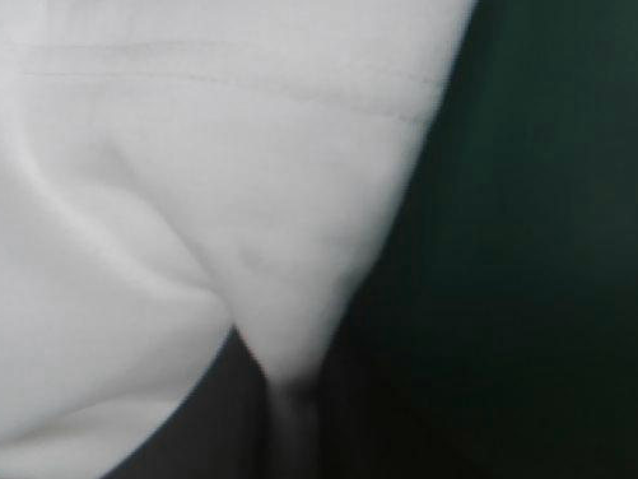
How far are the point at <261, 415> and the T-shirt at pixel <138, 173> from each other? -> 5.2 cm or so.
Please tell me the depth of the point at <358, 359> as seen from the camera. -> That's 10.1 cm.
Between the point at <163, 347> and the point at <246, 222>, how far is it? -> Best guess: 3.3 cm.
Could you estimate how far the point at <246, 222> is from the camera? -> Depth: 10.9 cm.
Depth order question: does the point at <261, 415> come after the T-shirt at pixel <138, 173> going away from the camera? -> No.
